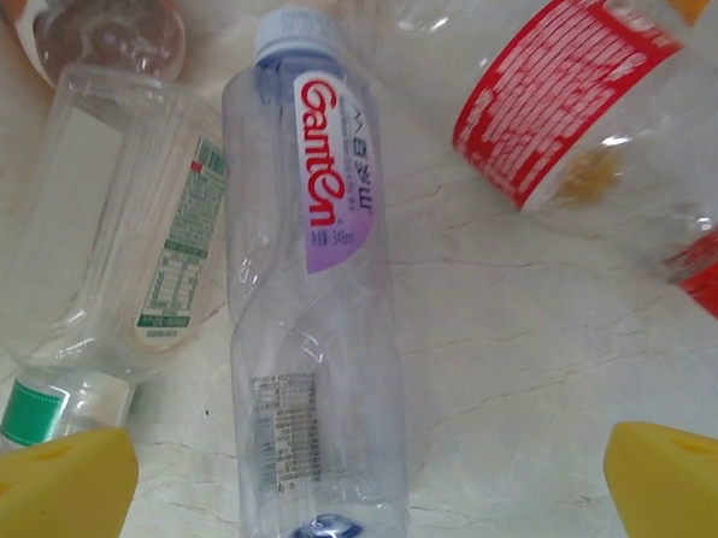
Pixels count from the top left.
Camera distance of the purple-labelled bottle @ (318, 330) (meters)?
Around 0.146 m.
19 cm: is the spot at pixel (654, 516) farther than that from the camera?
No.
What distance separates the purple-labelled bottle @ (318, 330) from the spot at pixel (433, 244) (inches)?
Around 2.4 in.
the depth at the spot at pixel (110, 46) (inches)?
Around 7.3 in.
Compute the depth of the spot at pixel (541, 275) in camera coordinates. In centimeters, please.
Around 17.0 cm.
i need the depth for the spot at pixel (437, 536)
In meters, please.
Around 0.163 m.
